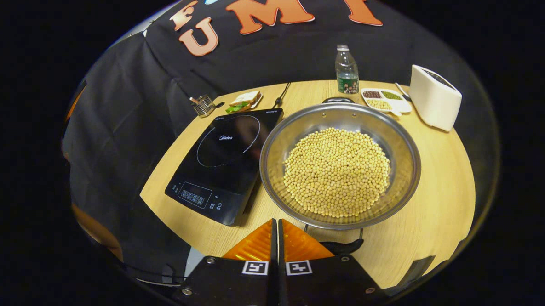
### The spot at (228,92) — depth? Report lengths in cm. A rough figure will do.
81 cm

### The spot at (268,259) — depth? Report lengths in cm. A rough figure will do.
7 cm

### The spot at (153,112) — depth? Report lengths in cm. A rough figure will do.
73 cm

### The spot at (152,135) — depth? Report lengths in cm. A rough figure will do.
84 cm

